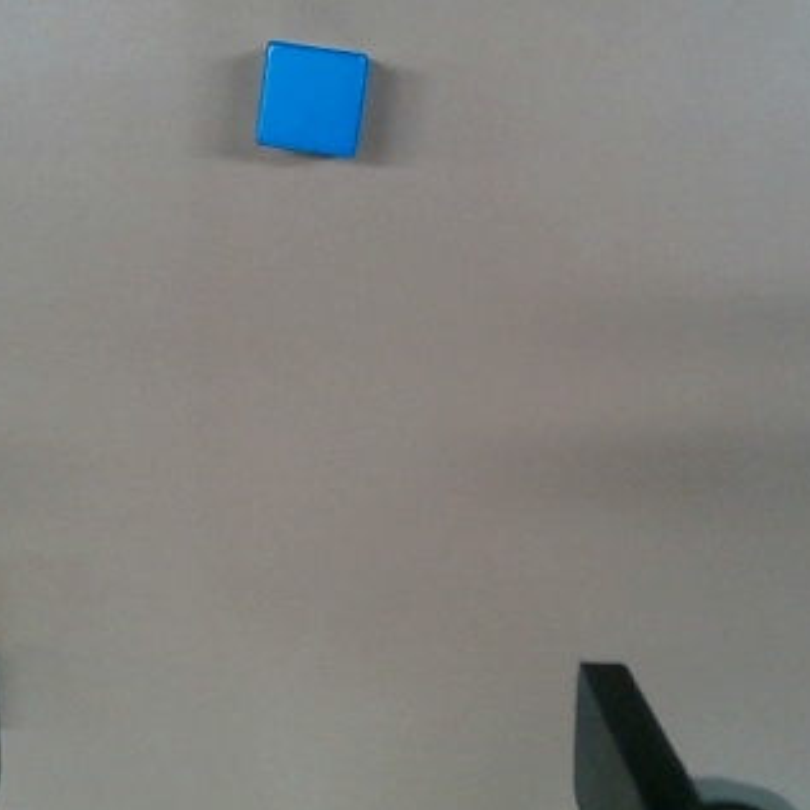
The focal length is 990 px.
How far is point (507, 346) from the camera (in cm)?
55.7
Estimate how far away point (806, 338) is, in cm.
55.7
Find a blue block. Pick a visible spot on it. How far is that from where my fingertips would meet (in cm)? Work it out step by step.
Where the fingertips would meet: pixel (296, 688), depth ≈ 16.4 cm
Blue block: pixel (313, 93), depth ≈ 47.8 cm
Ahead = object depth - fingertip depth = 47.8 - 16.4 = 31.4 cm
Right of the fingertips ≈ -1.3 cm
Down from the fingertips ≈ -17.3 cm
Distance = √(ahead² + right² + down²) = √(31.4² + (-1.3)² + (-17.3)²) = 35.9 cm
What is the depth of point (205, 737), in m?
0.620
